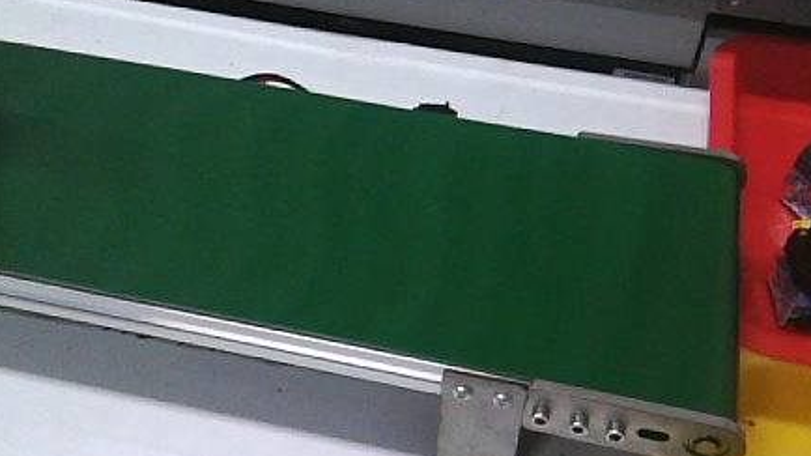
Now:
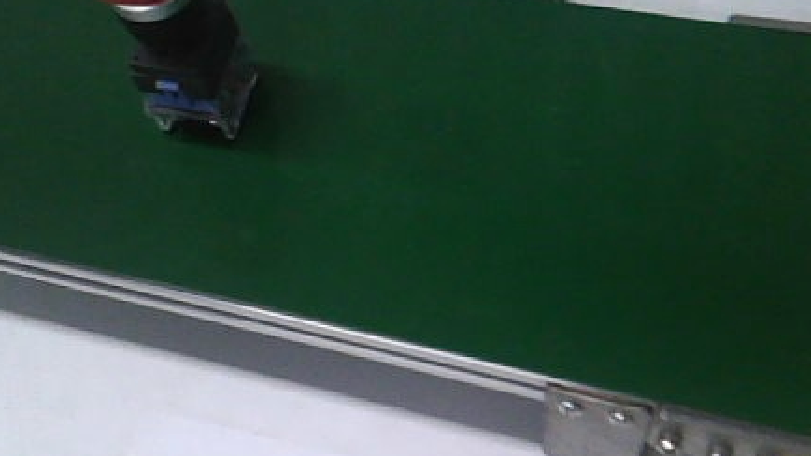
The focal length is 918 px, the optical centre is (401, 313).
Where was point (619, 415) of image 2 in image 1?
[501, 396]
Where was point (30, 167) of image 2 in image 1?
[5, 208]
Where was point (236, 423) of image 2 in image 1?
[163, 444]
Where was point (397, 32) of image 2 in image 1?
[321, 128]
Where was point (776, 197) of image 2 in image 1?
[614, 244]
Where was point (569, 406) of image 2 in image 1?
[461, 390]
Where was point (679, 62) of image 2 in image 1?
[539, 156]
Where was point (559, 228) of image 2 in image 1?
[451, 261]
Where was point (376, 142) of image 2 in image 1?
[304, 200]
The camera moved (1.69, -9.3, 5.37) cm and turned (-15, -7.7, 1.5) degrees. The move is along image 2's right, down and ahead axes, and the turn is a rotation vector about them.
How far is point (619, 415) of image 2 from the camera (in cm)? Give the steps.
Match in image 1: (501, 396)
Lens distortion: small
Corrected for the turn = (501, 396) rotated by (15, 7.7, -1.5) degrees = (630, 148)
Disparity in y = 148 - 415 = -267 px
Pixels from centre = 148 - 313 = -165 px
Depth = (focal length * move down - pixels from centre * move ahead) / disparity = (918 * (-9.3) - (-165) * 5.37) / (-267) = (-8537.4 - (-886.05)) / (-267) = -7651.35 / (-267) = 28.7 cm
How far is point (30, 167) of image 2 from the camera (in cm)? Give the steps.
Match in image 1: (5, 208)
Lens distortion: small
Corrected for the turn = (5, 208) rotated by (15, 7.7, -1.5) degrees = (119, -28)
Disparity in y = -28 - 167 = -195 px
Pixels from centre = -28 - 313 = -341 px
Depth = (focal length * move down - pixels from centre * move ahead) / disparity = (918 * (-9.3) - (-341) * 5.37) / (-195) = (-8537.4 - (-1831.17)) / (-195) = -6706.23 / (-195) = 34.4 cm
